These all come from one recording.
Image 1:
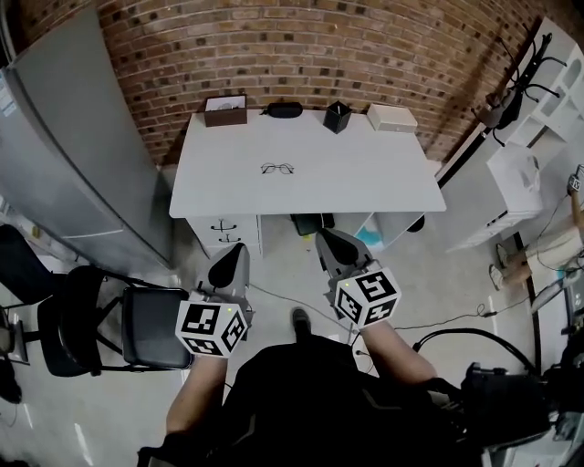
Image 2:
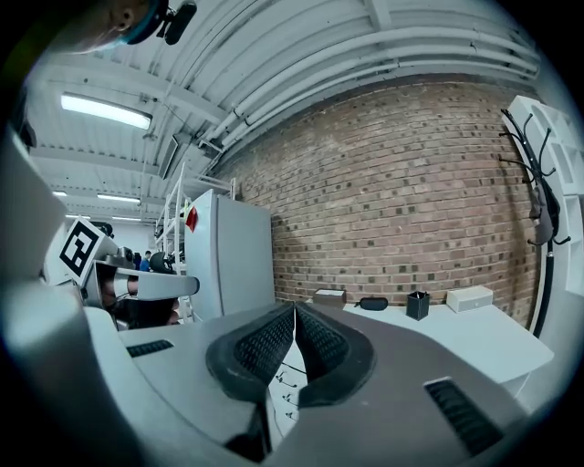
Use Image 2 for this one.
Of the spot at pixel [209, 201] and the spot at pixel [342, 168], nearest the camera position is the spot at pixel [209, 201].
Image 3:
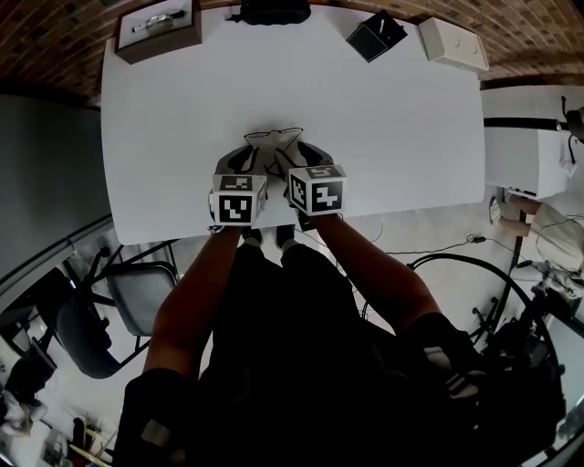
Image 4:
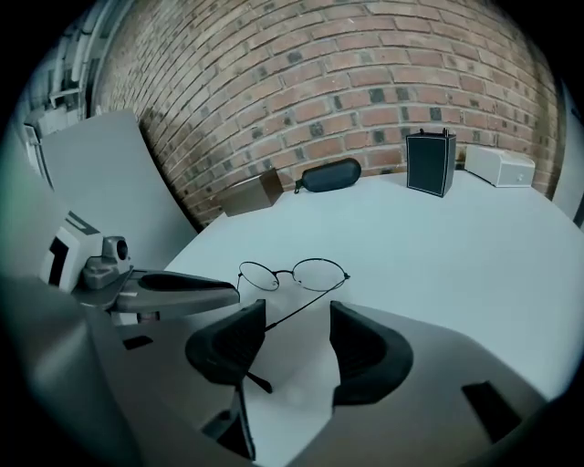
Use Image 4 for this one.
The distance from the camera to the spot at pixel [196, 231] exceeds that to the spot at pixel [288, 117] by 14.5 inches.
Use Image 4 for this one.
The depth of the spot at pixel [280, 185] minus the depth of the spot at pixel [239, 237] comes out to 6.3 inches.
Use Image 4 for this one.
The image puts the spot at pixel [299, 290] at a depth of 6.4 inches.
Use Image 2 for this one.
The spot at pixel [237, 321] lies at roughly 2.8 inches from the camera.
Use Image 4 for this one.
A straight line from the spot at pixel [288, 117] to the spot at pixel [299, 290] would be 18.0 inches long.
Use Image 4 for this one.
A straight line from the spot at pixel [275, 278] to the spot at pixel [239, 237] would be 7.2 inches long.
